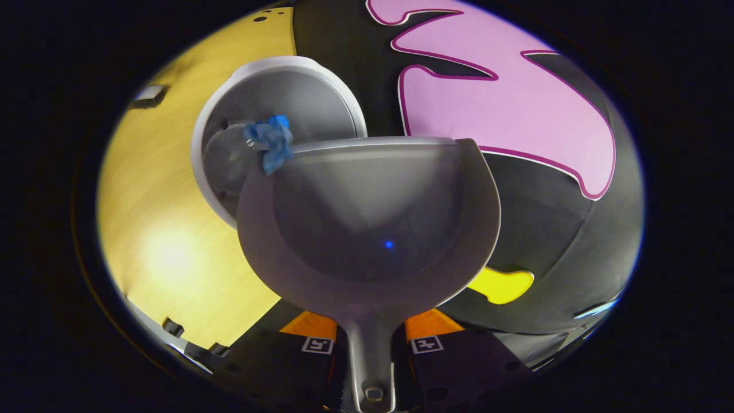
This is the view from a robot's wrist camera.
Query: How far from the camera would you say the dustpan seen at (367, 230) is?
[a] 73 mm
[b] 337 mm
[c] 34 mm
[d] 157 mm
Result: [d] 157 mm
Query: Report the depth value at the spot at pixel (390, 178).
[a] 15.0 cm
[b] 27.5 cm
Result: [a] 15.0 cm
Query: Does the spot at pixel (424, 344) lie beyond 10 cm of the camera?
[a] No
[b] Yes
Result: [a] No
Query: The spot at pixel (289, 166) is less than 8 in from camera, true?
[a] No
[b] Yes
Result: [b] Yes
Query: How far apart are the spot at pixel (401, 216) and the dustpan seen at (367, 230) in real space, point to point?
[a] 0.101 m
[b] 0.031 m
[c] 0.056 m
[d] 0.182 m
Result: [b] 0.031 m
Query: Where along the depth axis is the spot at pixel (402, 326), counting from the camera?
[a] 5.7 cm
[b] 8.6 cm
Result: [b] 8.6 cm
